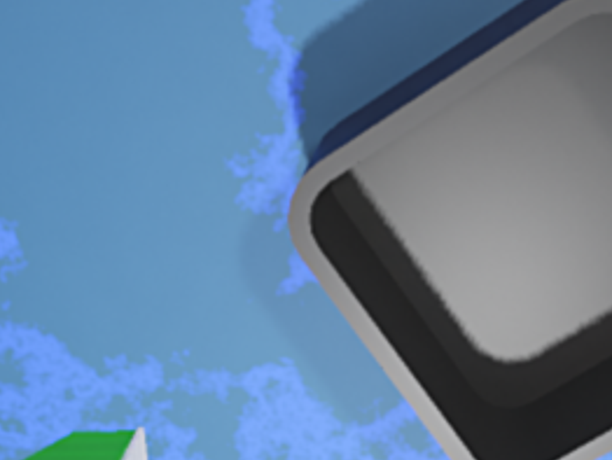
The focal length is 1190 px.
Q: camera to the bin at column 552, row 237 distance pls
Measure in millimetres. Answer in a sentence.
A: The bin at column 552, row 237 appears at a camera distance of 393 millimeters.
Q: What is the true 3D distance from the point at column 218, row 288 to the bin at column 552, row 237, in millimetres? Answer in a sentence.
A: The straight-line distance between the point at column 218, row 288 and the bin at column 552, row 237 is 116 millimeters.
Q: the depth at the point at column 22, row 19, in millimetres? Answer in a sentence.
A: The point at column 22, row 19 is at a depth of 399 millimeters.
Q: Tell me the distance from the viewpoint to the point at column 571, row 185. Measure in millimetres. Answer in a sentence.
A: The camera sees the point at column 571, row 185 at a depth of 386 millimeters.
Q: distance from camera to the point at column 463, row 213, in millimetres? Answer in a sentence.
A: The camera sees the point at column 463, row 213 at a depth of 394 millimeters.
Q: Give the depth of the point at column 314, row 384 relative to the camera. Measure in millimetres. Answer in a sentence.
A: In camera coordinates, the point at column 314, row 384 has a depth of 424 millimeters.
